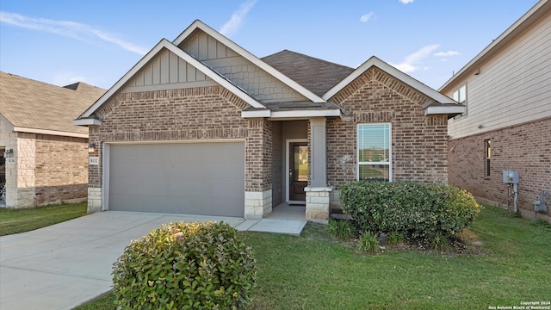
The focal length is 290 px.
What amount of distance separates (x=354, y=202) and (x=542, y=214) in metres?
6.76

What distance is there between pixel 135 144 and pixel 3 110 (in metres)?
6.13

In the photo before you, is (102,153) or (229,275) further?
(102,153)

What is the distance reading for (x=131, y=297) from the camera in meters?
2.56

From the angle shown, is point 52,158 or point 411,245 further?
point 52,158

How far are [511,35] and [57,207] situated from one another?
711 inches

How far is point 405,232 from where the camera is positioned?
6289 millimetres

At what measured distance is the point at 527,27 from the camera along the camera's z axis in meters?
9.51

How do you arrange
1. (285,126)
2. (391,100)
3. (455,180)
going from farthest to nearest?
(455,180)
(285,126)
(391,100)

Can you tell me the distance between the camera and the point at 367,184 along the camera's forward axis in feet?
22.4

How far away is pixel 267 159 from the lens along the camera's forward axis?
28.3ft

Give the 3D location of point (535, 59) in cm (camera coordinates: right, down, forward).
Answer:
(828, -303, 923)

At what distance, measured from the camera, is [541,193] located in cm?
881

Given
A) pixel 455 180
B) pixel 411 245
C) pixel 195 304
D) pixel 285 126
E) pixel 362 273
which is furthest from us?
pixel 455 180

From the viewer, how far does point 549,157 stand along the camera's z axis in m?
8.41

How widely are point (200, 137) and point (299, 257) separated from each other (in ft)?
16.4

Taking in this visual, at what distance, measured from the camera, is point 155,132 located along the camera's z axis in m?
9.20

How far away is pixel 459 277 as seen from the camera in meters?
4.51

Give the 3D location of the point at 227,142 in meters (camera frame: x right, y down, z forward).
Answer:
(-1.45, -0.38, 8.80)

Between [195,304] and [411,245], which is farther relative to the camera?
[411,245]

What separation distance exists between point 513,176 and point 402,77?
18.5ft

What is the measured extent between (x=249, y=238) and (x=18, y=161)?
10474 mm

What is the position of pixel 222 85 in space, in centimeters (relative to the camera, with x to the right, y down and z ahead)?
(-156, -204, 855)
